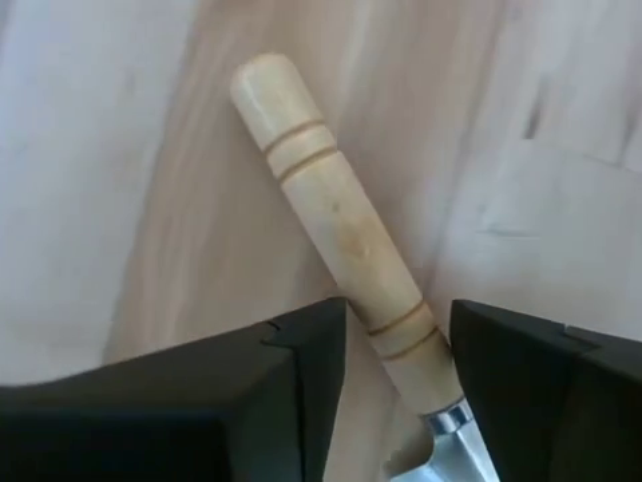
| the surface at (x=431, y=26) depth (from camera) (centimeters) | 11.4 |
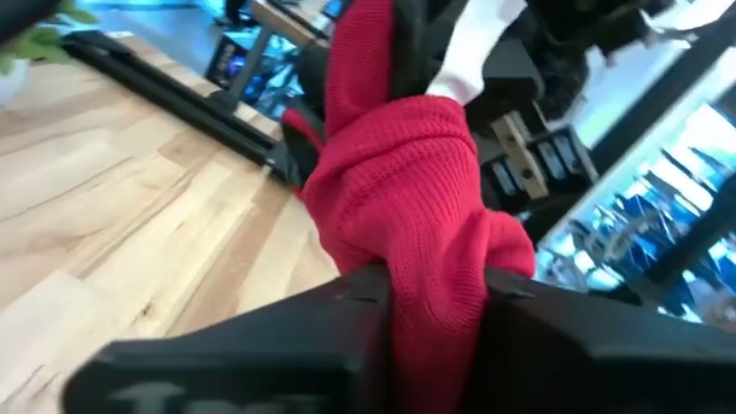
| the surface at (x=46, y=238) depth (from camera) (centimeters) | 32.7 |
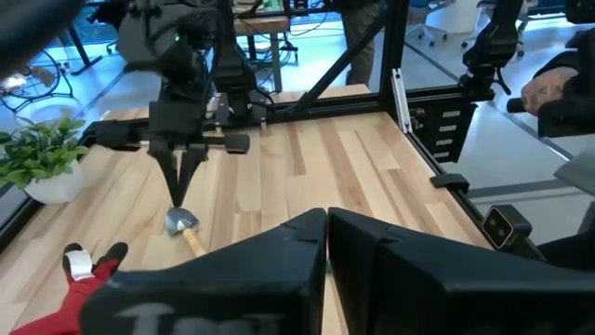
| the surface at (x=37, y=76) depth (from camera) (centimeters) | 315.3 |
